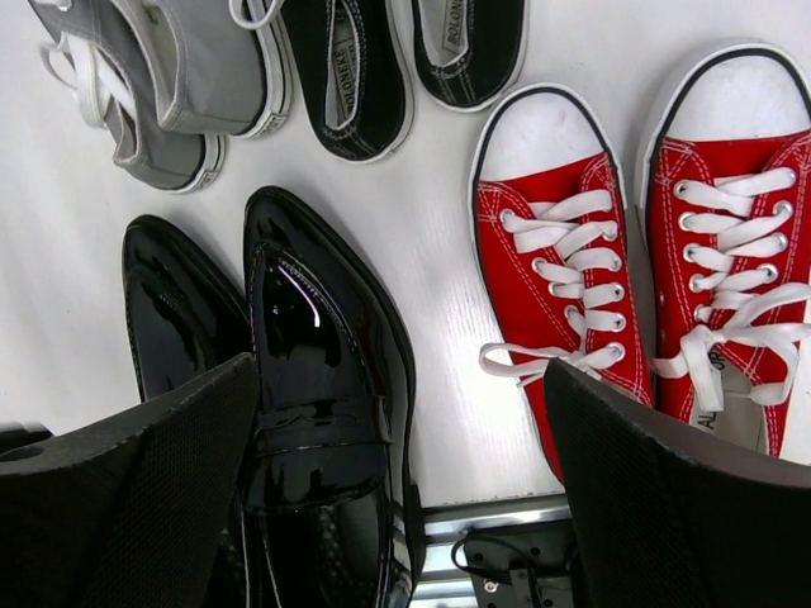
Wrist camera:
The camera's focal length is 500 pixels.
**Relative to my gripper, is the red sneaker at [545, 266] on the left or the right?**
right

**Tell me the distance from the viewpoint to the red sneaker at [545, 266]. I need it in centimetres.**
27.0

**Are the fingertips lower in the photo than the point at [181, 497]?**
no

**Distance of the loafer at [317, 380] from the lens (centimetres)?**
29.4

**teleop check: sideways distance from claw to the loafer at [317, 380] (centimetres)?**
left by 5.1

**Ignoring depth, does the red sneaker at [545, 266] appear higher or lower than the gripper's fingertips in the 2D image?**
higher

